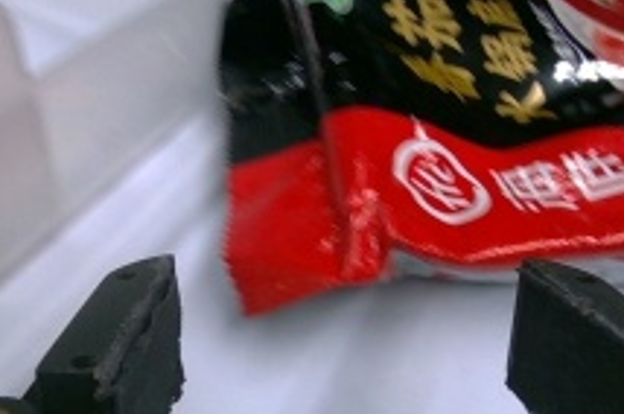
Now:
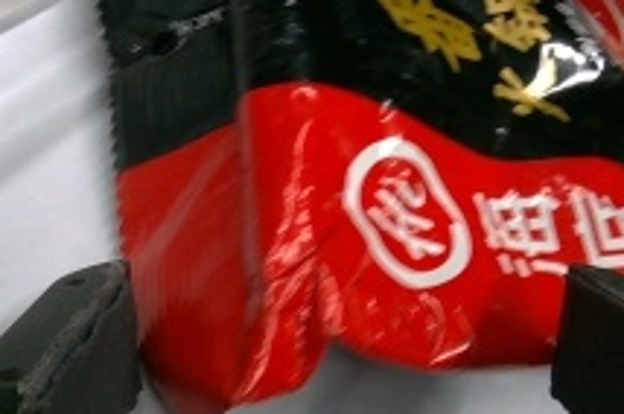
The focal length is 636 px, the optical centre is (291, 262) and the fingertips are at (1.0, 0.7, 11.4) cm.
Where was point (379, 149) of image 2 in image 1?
[415, 147]
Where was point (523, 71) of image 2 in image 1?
[517, 94]
